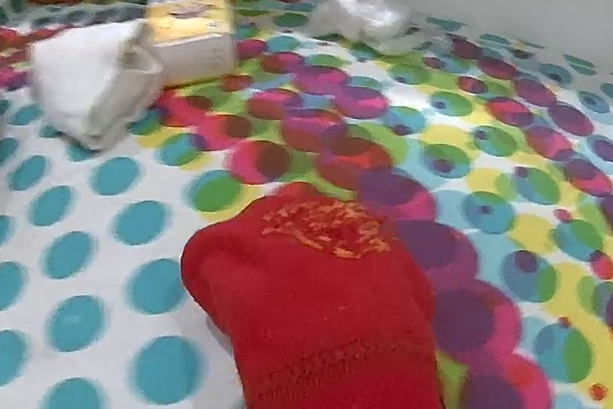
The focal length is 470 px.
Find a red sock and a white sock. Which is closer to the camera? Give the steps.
Red sock: at (328, 343), depth ~ 9.0 cm
White sock: at (97, 90), depth ~ 19.3 cm
Comparison: 9.0 < 19.3
Closer to the camera: red sock
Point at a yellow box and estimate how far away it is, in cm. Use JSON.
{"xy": [192, 41], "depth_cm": 22.7}
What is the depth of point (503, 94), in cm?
25.0
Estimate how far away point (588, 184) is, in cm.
20.7
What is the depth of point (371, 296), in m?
0.10
